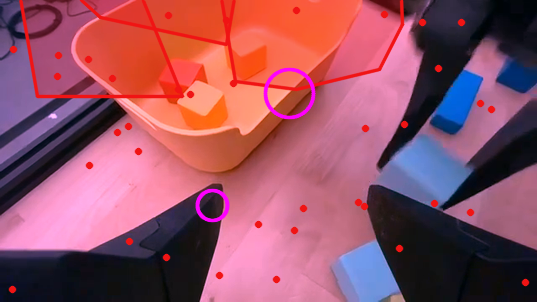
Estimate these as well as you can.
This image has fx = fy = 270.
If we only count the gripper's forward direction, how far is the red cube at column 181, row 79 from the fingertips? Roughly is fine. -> approx. 6 inches
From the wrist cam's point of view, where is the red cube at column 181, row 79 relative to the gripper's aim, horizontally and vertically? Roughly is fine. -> 3 inches left; 1 inch up
